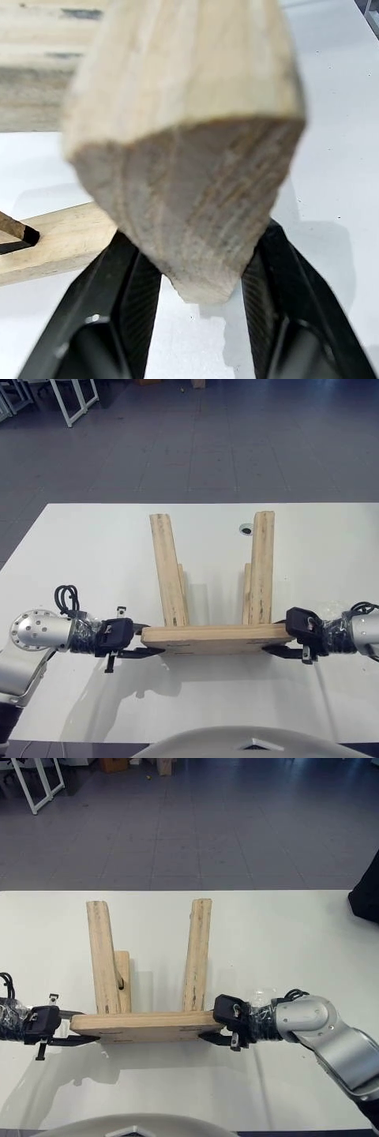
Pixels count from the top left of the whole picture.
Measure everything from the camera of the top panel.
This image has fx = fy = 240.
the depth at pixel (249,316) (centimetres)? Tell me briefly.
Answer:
Its depth is about 6.7 centimetres.
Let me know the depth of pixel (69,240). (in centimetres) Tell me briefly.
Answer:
About 16.5 centimetres from the camera.
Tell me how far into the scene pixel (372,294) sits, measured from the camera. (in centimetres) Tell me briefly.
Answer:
It's 11.9 centimetres away.
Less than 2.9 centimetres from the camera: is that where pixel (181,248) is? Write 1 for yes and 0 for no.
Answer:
0
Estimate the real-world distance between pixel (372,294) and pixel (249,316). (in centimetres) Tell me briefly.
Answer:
Looks like 9.8 centimetres.
